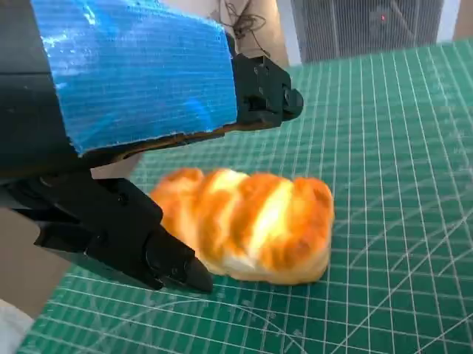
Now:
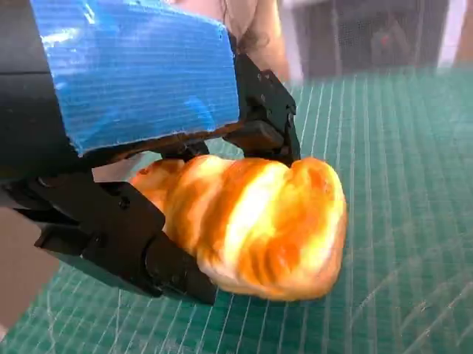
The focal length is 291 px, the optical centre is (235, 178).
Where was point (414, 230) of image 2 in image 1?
[405, 222]
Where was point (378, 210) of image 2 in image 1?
[372, 203]
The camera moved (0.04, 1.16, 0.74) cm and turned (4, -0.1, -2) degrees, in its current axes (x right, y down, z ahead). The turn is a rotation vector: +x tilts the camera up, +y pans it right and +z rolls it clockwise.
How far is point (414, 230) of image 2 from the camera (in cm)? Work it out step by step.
In image 1: (405, 222)
Lens distortion: small
Without the rotation = (405, 222) rotated by (-4, 0.1, 2) degrees = (406, 249)
Parallax in y = 249 - 230 = 19 px
Pixels from centre = 249 - 178 = 71 px
Depth = (focal length * move down - pixels from centre * move ahead) / parallax = (291 * 1.16 - 71 * 0.74) / 19 = (337.56 - 52.54) / 19 = 285.02 / 19 = 15.0 cm
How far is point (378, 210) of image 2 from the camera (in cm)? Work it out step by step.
In image 1: (372, 203)
Lens distortion: small
Without the rotation = (372, 203) rotated by (-4, 0.1, 2) degrees = (373, 228)
Parallax in y = 228 - 210 = 18 px
Pixels from centre = 228 - 178 = 50 px
Depth = (focal length * move down - pixels from centre * move ahead) / parallax = (291 * 1.16 - 50 * 0.74) / 18 = (337.56 - 37) / 18 = 300.56 / 18 = 16.7 cm
